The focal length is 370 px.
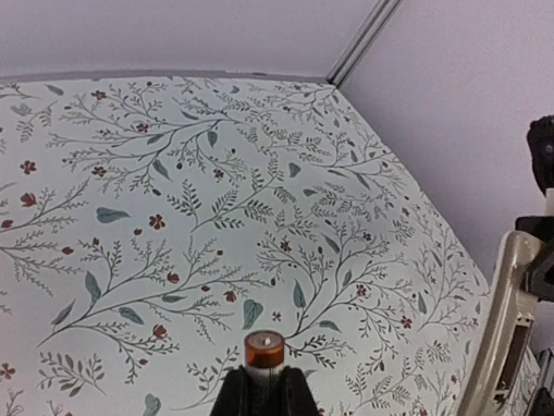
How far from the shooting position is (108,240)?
0.308 m

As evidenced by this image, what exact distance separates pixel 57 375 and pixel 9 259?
103 mm

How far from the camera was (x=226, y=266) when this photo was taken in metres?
0.356

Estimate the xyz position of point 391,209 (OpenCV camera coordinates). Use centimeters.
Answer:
(17.8, 0.3, 56.2)

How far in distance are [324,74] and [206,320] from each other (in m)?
0.634

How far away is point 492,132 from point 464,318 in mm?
342

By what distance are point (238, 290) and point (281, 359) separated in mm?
262

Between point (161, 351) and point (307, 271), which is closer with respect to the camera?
point (161, 351)

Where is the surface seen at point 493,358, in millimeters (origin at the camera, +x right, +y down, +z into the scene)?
(137, 95, 195)

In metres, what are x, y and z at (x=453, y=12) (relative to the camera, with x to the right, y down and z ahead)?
(0.342, -0.370, 0.591)

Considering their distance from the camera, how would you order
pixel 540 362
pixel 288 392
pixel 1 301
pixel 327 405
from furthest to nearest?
pixel 540 362 > pixel 327 405 > pixel 1 301 > pixel 288 392

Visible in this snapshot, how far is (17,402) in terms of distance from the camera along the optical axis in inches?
7.58

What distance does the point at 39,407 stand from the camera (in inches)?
7.84

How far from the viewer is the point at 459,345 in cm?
45.0

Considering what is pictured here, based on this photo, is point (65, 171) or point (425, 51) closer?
point (65, 171)

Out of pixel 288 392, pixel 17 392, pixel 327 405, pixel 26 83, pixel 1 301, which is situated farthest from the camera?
pixel 26 83

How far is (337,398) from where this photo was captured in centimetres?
32.2

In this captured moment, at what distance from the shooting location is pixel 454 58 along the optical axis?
616 mm

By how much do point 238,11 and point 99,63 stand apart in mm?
221

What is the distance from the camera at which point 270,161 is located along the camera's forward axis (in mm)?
488

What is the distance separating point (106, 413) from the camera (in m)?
0.223

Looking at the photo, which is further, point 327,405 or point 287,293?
point 287,293

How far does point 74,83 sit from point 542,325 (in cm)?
87.8
